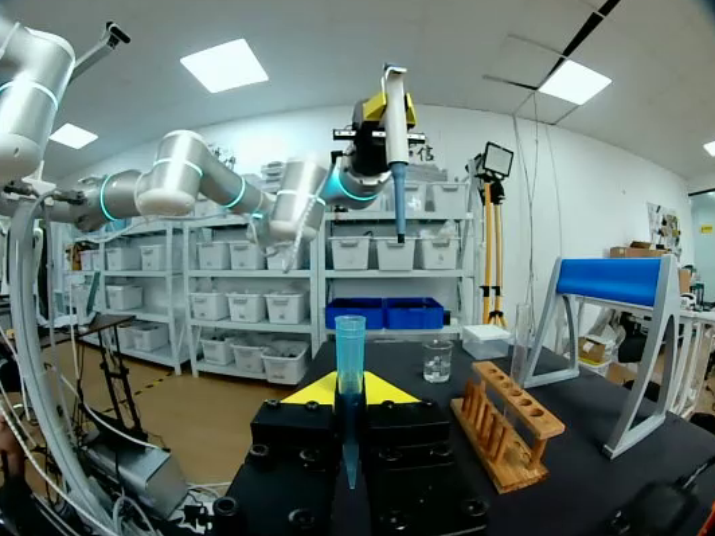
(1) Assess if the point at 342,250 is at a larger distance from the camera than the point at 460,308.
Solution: nope
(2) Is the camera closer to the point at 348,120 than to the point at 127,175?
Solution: nope
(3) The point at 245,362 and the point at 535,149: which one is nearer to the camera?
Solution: the point at 245,362
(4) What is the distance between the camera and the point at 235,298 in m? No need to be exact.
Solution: 2.1 m
